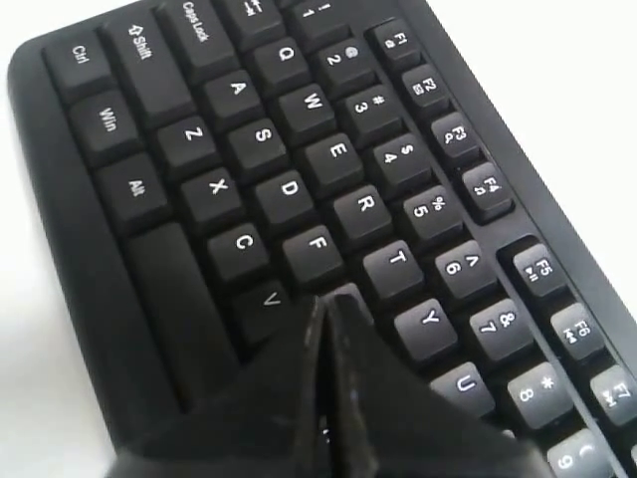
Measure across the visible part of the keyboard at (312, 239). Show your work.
Physical span ≈ 16.0 cm
Endpoints: (49, 239), (579, 239)
Apparent span = 579 − 49 = 530 px
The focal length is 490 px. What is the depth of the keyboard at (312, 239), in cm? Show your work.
Depth = focal length × physical span ÷ apparent span = 490 × 16.0 ÷ 530 = 14.8 cm
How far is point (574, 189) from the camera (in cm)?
17.7
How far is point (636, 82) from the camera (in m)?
0.193
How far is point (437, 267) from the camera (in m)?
0.143
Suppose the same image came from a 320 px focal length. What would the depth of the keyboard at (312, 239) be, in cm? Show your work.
Depth = focal length × physical span ÷ apparent span = 320 × 16.0 ÷ 530 = 9.7 cm
